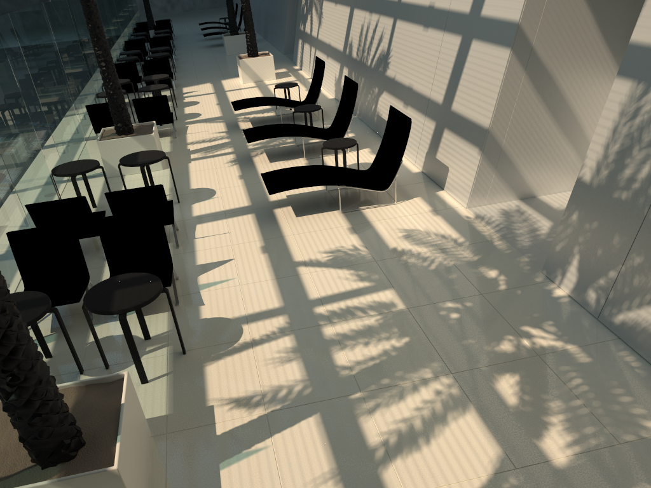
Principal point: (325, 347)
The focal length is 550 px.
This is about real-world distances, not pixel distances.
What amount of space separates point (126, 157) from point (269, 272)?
350cm

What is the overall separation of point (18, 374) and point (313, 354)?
267 cm

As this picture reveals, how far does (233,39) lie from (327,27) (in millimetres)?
8038

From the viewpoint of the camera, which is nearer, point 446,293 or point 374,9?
point 446,293

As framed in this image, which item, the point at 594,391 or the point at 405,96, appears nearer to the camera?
the point at 594,391

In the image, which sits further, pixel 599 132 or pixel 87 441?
pixel 599 132

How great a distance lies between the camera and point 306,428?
14.5 feet

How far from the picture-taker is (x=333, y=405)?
182 inches

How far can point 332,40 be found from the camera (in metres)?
14.0

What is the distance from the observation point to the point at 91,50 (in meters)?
13.9

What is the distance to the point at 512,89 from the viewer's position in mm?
6900

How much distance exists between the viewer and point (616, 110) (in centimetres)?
506

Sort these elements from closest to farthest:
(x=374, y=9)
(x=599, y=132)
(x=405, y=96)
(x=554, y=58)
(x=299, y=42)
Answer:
(x=599, y=132)
(x=554, y=58)
(x=405, y=96)
(x=374, y=9)
(x=299, y=42)

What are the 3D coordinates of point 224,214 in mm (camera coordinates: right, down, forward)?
(-1496, -1971, 8230)

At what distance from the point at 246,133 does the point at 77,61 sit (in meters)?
4.47

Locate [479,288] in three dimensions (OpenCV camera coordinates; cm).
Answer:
(165, -63, 595)

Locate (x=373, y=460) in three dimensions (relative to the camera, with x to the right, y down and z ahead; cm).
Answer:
(35, 84, 410)

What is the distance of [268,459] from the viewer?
4.19 meters

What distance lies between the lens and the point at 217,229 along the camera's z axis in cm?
781

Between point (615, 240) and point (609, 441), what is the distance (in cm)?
204

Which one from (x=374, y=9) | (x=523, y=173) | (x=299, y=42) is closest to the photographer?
(x=523, y=173)

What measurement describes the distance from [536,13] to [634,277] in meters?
3.65

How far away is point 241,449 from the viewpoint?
14.1 feet
